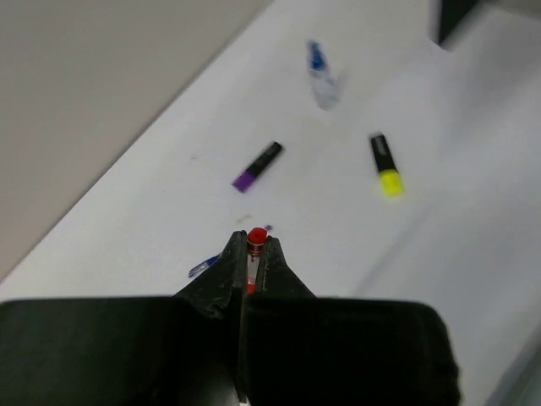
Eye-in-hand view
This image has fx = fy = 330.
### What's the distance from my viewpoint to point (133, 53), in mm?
Around 569mm

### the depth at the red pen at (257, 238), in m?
Around 0.138m

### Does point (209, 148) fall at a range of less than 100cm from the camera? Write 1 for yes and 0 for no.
1

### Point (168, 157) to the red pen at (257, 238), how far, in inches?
Around 21.4in

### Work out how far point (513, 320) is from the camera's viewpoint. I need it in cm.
Around 38.6cm

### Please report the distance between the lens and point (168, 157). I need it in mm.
Around 635mm

